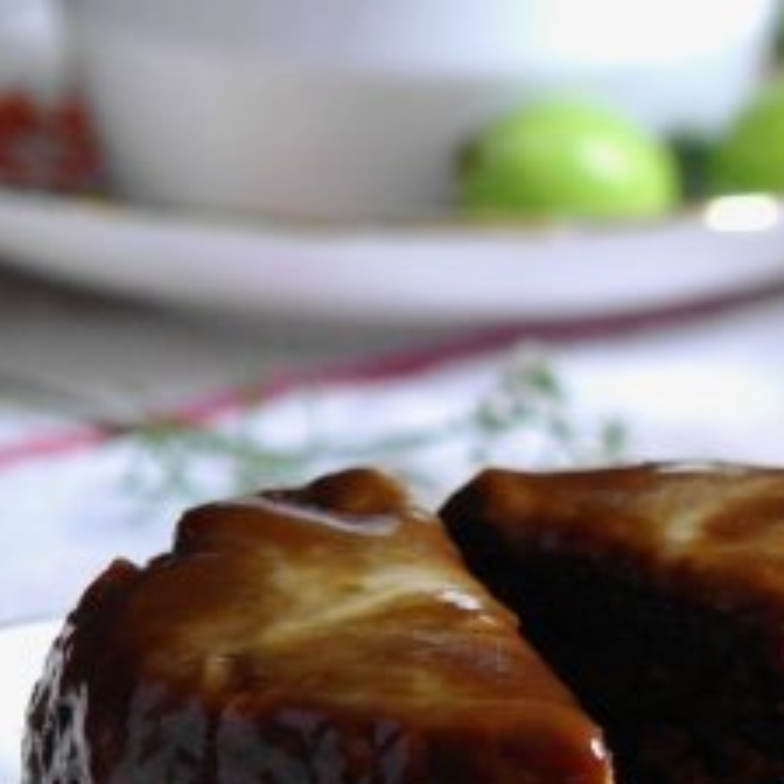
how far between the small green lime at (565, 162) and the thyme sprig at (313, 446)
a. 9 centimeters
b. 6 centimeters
b.
